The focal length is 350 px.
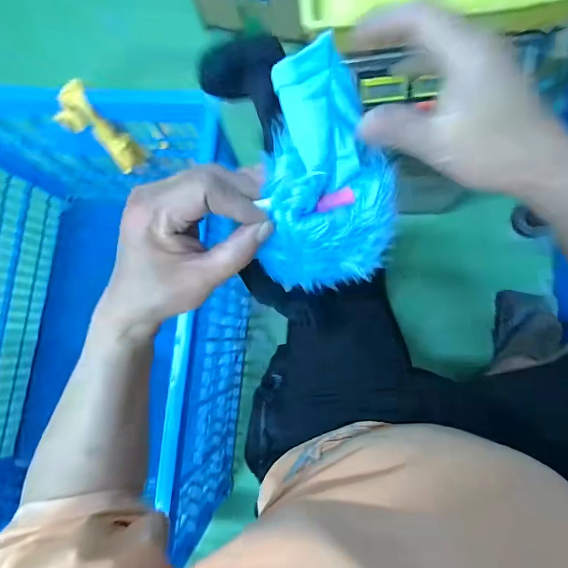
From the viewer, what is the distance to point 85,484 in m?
0.289

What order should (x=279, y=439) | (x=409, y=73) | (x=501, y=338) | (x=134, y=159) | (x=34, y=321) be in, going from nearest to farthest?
1. (x=409, y=73)
2. (x=279, y=439)
3. (x=134, y=159)
4. (x=501, y=338)
5. (x=34, y=321)

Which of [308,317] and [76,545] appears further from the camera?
[308,317]

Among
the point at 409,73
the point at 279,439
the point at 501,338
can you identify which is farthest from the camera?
the point at 501,338

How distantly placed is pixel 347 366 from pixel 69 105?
2.090ft

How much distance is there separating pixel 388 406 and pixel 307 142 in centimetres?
40.1

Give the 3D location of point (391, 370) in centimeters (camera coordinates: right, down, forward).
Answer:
(15.9, 12.7, 49.6)

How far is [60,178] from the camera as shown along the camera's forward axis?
0.931m

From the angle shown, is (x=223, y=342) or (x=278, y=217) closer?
(x=278, y=217)

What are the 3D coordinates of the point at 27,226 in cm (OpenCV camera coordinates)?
(-66.3, -14.7, 94.5)

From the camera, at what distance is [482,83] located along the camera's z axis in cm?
20.1

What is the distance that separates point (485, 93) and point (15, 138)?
0.935 meters

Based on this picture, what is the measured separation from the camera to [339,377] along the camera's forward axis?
0.497 m

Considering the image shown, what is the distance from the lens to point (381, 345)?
19.78 inches

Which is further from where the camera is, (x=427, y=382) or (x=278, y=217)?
(x=427, y=382)

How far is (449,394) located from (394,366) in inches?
3.18

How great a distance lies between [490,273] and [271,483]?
75.3cm

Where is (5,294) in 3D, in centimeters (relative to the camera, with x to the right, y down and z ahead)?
(-67.9, 2.9, 88.9)

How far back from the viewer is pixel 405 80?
8.62 inches

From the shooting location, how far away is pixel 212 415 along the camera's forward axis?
0.750m

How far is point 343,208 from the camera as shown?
24.3cm

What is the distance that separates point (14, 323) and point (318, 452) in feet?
2.967

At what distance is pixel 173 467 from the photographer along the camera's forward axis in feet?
1.677
